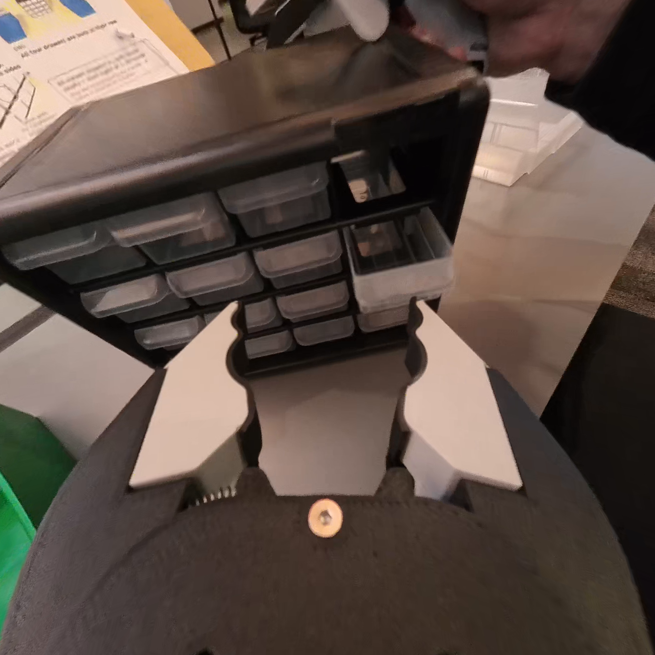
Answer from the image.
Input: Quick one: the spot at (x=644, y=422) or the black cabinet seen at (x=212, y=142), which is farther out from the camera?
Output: The spot at (x=644, y=422) is further.
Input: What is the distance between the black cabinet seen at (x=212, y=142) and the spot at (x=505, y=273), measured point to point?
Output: Around 32 centimeters.
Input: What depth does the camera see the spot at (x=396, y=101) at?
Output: Maybe 11 centimeters.
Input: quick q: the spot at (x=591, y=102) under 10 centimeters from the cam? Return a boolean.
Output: False
